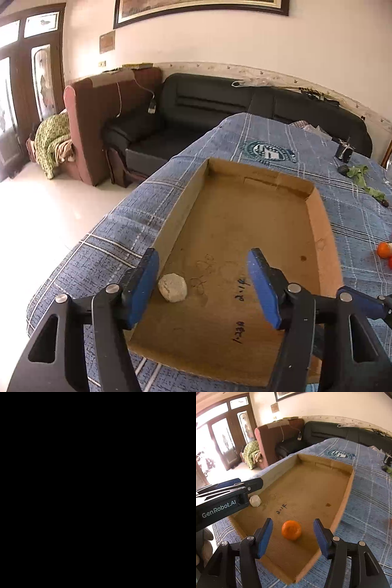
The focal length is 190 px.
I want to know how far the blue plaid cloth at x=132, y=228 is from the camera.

~22.8 cm

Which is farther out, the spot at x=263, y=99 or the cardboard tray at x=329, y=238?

The spot at x=263, y=99

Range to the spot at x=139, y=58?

~157.1 cm

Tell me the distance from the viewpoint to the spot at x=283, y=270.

~19.4 cm

